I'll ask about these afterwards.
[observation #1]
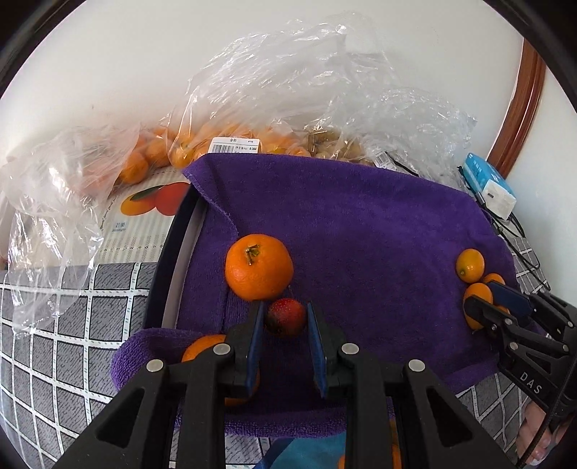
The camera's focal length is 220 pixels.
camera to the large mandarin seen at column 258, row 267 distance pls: 11.9 cm
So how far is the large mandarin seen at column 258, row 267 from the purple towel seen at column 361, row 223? 11.9 cm
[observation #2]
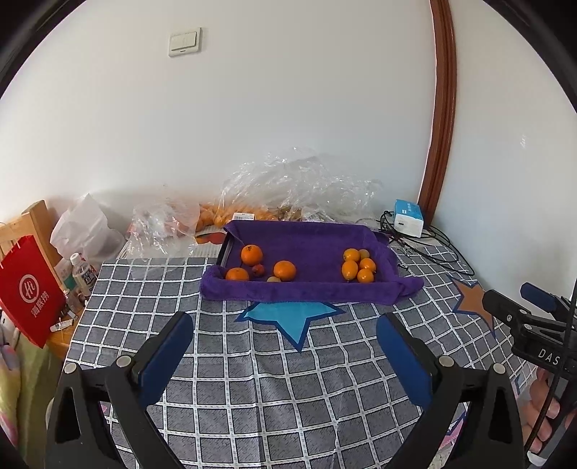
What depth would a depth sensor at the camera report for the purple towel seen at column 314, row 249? 48.7 cm
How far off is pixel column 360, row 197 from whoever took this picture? 58.2 cm
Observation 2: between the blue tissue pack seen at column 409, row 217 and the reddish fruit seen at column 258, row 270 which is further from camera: the blue tissue pack
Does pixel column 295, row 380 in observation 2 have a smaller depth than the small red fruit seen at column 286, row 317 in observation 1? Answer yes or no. no
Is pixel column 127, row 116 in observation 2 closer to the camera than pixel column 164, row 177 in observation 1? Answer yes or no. no
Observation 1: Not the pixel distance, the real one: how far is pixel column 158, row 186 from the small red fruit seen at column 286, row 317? 20.3 cm
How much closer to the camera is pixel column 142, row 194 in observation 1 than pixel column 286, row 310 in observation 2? 15.1 cm
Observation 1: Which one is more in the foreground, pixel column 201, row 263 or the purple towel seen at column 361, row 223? pixel column 201, row 263
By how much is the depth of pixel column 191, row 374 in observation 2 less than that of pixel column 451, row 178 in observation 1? 4.6 cm
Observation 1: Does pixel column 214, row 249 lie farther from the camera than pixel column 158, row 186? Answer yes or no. no
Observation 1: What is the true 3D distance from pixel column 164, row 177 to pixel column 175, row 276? 15.4 cm
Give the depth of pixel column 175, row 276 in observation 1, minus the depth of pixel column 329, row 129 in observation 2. -41.6 cm
